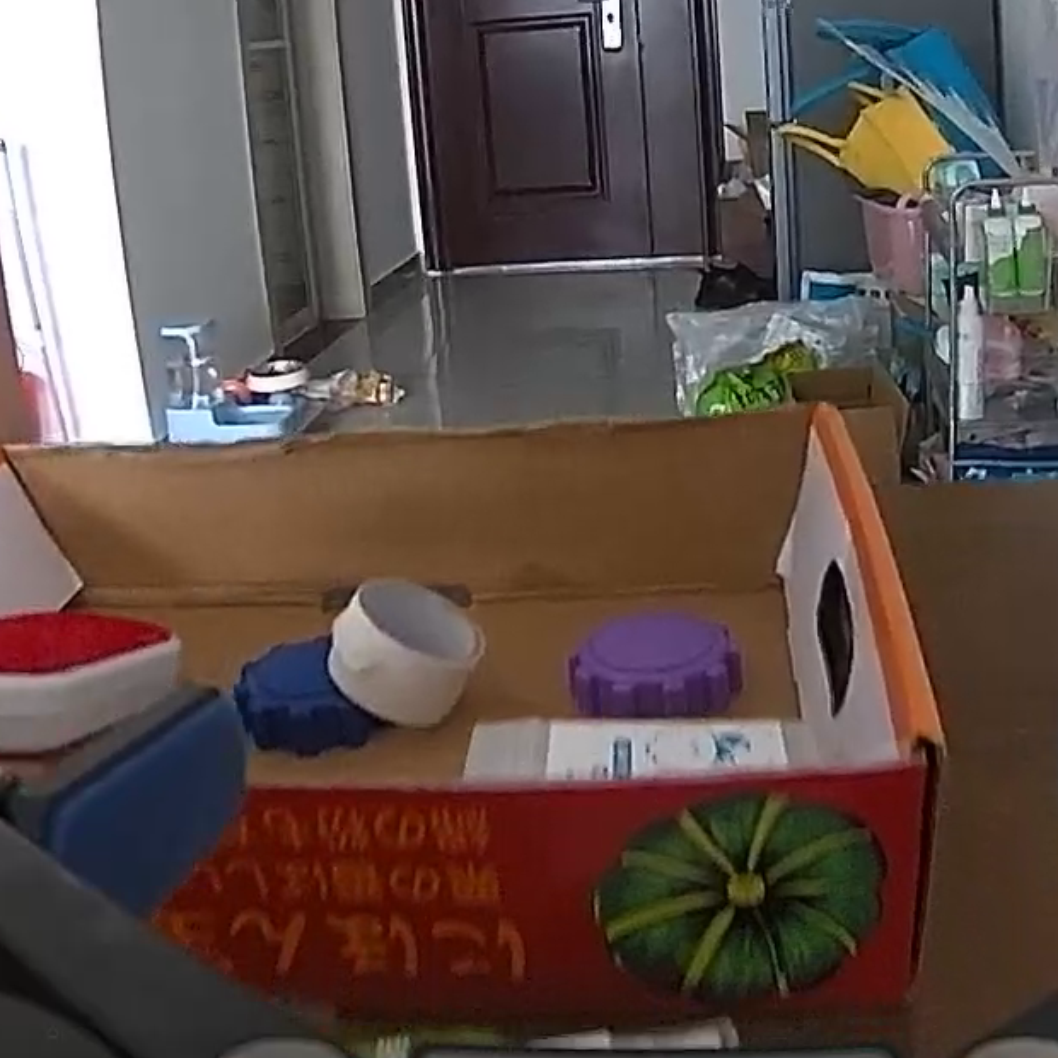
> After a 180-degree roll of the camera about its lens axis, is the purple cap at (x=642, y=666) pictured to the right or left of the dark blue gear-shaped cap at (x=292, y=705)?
left
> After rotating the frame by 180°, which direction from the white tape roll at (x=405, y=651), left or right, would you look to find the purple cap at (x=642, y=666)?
left
